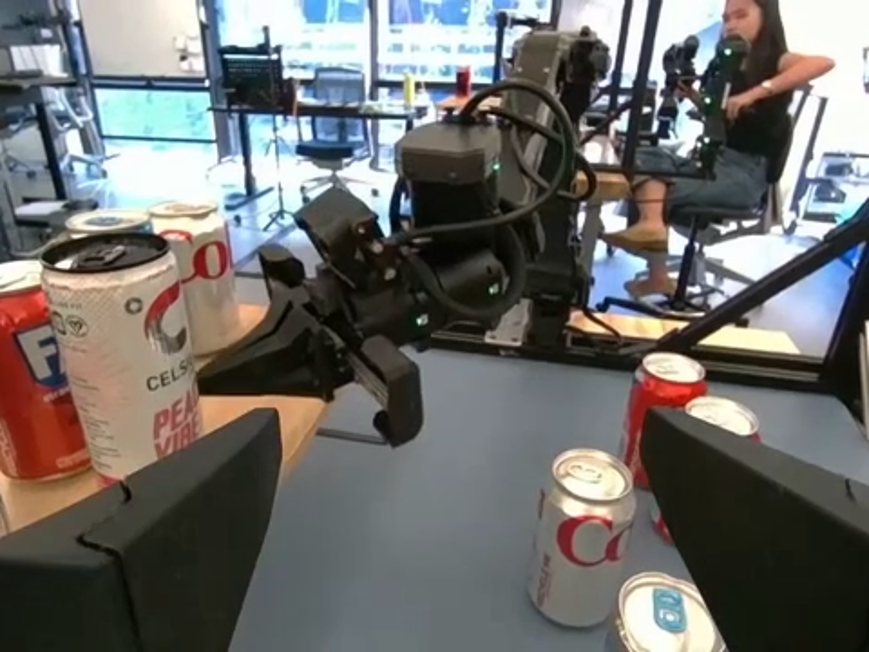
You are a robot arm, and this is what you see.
**Would the silver-and-red Coke can seen at x=589, y=497 be left of centre in a horizontally flipped copy of this image?**
yes

**If the image were mistakenly rotated 180 degrees, which side of centre would the slim can seen at x=109, y=279 land on, left or right?**
right

**Rotate the picture so its right edge becomes the top. Is the slim can seen at x=109, y=279 now below or above the silver-and-red Coke can seen at x=589, y=497?**
below

**With pixel x growing to the right, is the gripper's x-coordinate larger or smaller than the silver can seen at x=661, y=623's in the camera image?**
smaller

